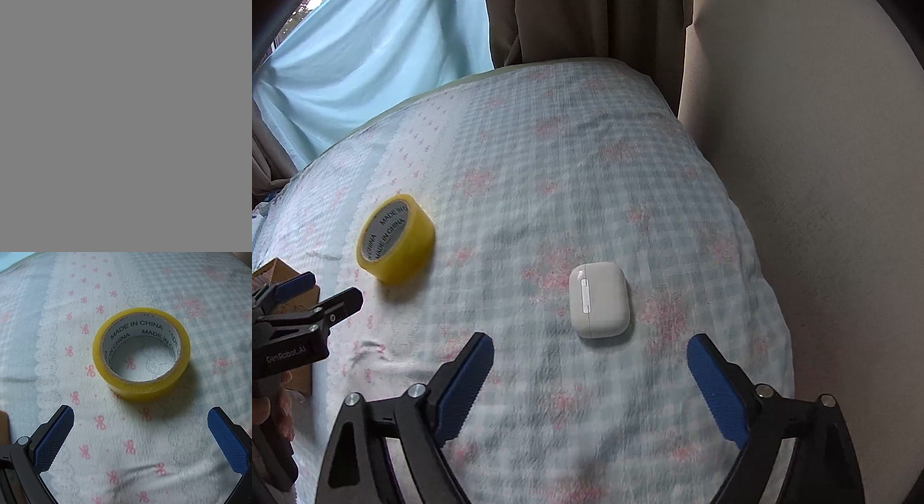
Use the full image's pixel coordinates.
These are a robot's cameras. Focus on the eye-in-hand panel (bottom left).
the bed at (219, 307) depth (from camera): 0.194 m
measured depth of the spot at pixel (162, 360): 0.178 m
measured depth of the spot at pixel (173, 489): 0.128 m
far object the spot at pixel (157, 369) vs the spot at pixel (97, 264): the spot at pixel (97, 264)
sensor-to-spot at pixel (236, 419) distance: 0.140 m
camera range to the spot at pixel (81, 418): 0.165 m
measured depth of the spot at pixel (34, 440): 0.075 m
